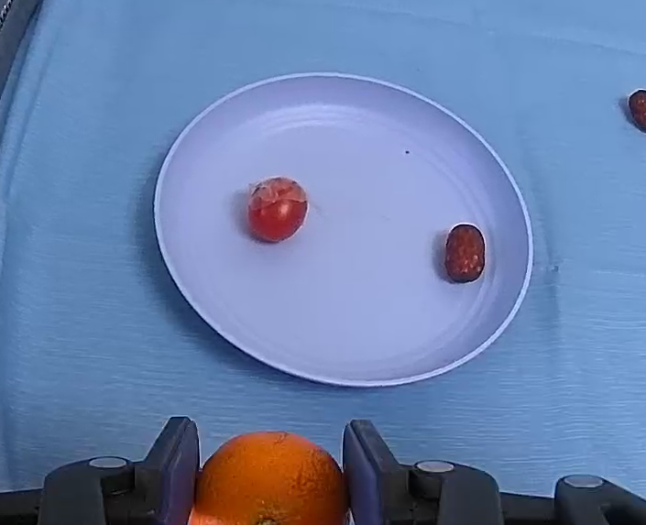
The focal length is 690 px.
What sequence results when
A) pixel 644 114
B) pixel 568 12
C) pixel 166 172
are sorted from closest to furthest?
1. pixel 166 172
2. pixel 644 114
3. pixel 568 12

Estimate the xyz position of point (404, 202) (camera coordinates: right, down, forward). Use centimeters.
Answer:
(4.7, -3.5, 39.1)

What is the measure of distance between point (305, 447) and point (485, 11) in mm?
462

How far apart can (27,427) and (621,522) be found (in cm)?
27.1

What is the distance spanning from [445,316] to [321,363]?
73mm

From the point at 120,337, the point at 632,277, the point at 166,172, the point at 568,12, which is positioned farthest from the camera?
the point at 568,12

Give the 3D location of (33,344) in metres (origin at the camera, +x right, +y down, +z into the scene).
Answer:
(-0.140, 0.040, 0.308)

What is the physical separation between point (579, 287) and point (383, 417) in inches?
5.80

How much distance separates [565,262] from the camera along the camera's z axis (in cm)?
38.9

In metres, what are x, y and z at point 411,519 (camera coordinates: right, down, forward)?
(0.014, 0.039, 0.099)

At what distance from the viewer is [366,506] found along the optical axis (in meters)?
0.116

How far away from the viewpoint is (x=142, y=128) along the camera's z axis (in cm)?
39.4

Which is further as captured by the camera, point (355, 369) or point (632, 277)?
point (632, 277)

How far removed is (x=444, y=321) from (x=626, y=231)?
0.506ft

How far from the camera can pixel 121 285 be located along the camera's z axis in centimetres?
33.7

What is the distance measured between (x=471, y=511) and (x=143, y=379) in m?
0.249

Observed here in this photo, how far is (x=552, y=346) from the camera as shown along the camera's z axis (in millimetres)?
357

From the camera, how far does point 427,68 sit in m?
0.467

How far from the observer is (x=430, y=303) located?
35.8 centimetres

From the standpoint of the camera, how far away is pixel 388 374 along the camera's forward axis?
0.329 m

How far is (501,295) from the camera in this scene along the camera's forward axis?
355mm

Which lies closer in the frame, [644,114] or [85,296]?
[85,296]

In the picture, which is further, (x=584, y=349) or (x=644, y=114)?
(x=644, y=114)
